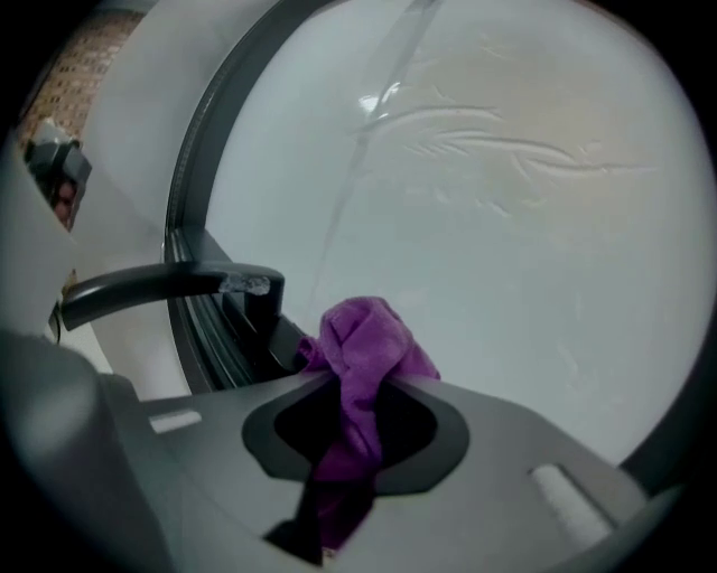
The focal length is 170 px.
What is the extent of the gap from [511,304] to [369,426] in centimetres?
11.3

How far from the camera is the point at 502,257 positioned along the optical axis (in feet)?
0.28

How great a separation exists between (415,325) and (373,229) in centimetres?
7.5

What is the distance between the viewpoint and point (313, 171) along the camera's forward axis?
146mm

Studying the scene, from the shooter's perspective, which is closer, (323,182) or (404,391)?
(404,391)

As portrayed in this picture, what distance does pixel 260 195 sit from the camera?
7.48 inches

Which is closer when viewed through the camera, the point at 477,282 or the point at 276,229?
the point at 477,282

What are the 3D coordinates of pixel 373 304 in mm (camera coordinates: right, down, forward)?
(8, 12, 99)

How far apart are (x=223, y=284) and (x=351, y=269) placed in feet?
0.29

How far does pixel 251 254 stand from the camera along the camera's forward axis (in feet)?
0.66

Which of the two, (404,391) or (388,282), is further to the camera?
(388,282)

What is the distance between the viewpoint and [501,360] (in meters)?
0.09

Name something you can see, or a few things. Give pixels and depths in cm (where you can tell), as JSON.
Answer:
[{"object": "cloth", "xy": [364, 347], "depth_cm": 8.9}, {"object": "dark window handle", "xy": [168, 284]}]

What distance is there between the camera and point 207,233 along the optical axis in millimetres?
285

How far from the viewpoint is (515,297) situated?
82 mm

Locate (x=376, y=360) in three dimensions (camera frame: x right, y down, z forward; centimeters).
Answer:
(0.9, 4.1, 8.5)

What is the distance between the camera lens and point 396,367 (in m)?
0.09

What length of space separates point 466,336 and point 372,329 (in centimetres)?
6.3
